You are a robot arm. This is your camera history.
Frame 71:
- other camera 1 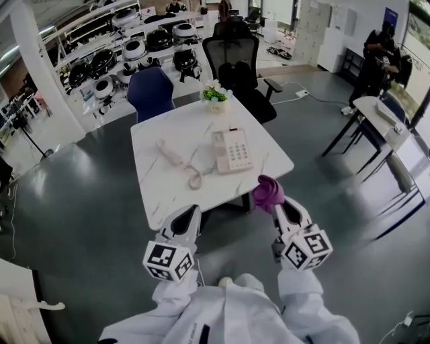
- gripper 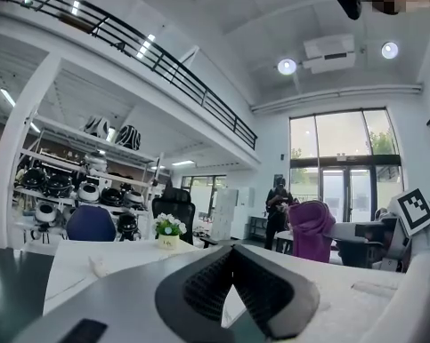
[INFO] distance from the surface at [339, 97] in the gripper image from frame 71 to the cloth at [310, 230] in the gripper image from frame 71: 5.46m
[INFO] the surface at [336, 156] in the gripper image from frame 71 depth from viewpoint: 3.10m
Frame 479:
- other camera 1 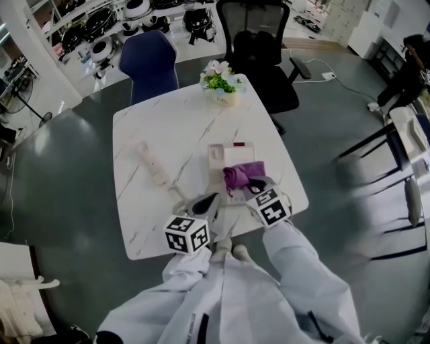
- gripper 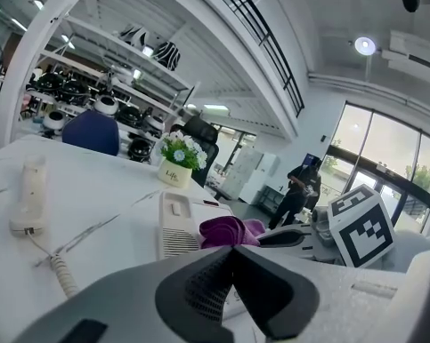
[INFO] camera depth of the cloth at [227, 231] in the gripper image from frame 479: 0.17m
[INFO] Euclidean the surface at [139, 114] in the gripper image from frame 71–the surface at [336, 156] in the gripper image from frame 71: 5.37m
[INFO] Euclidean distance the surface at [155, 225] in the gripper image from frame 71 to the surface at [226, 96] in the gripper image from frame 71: 4.12m
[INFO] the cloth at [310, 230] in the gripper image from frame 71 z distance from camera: 0.17m
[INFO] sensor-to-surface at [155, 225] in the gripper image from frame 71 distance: 0.68m
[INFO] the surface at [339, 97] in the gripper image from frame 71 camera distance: 3.03m
